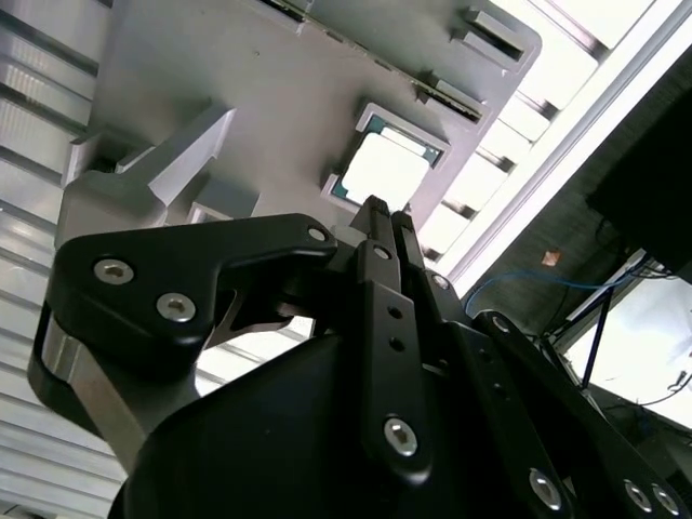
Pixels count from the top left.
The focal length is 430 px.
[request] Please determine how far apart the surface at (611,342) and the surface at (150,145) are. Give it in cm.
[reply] 141.5
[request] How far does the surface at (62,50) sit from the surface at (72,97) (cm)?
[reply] 2.6
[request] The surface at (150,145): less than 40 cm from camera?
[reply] yes
